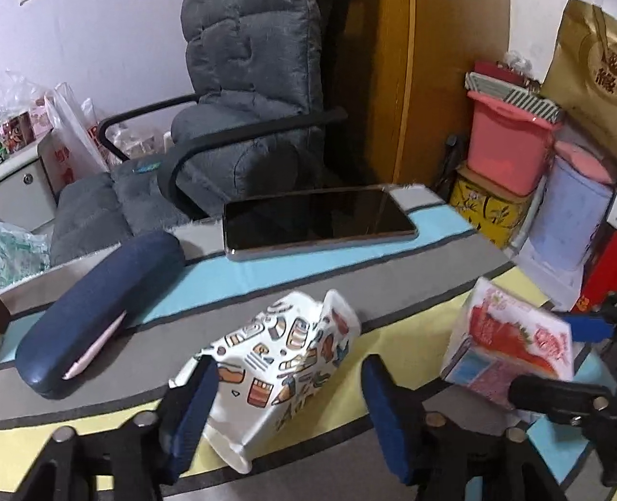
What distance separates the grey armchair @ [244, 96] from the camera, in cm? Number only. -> 44.9
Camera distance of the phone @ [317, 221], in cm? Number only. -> 24.3
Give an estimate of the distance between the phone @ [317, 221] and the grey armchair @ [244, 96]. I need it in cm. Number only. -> 33.5
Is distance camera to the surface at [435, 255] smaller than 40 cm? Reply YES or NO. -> YES.
